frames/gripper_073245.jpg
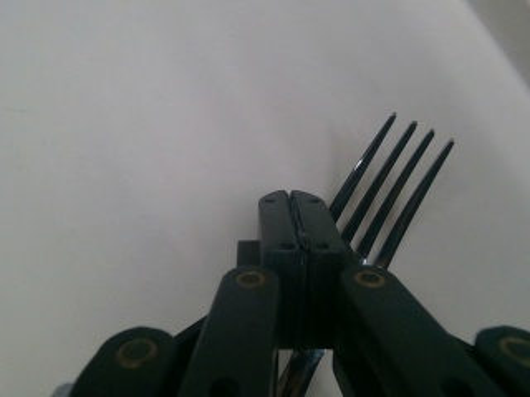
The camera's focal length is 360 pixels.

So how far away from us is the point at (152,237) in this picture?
Approximately 116 millimetres.
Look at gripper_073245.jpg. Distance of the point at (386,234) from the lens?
Approximately 114 millimetres.
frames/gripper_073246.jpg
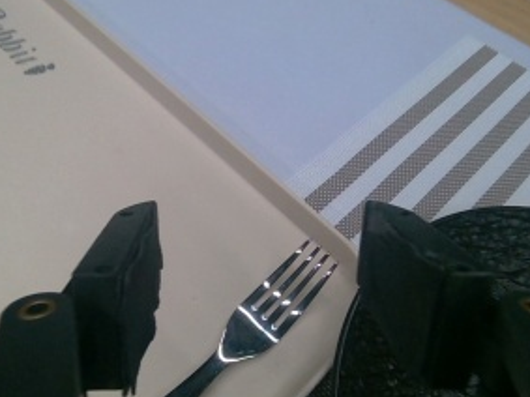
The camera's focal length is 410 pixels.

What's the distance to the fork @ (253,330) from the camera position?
Approximately 193 millimetres.
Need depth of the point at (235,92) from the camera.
Approximately 274 millimetres.
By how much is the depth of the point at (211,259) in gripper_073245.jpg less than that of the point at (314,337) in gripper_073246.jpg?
79 millimetres.
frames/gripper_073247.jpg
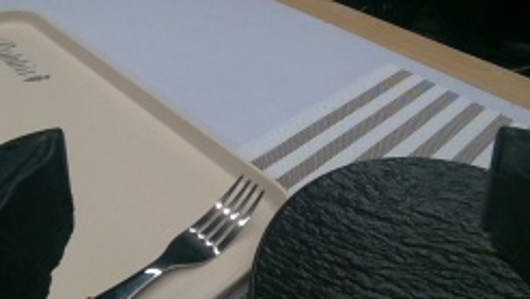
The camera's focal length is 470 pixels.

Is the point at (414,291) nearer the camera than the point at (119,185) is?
Yep.
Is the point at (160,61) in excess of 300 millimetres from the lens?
Yep.
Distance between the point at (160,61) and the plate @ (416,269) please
Approximately 279 millimetres.
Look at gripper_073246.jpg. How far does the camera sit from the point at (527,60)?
Approximately 319 millimetres.
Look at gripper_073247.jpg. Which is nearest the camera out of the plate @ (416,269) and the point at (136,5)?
The plate @ (416,269).
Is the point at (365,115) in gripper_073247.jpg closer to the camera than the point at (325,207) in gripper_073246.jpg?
Nope.
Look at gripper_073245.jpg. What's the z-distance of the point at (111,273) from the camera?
Approximately 114 millimetres.
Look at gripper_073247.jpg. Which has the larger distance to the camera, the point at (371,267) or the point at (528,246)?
The point at (371,267).
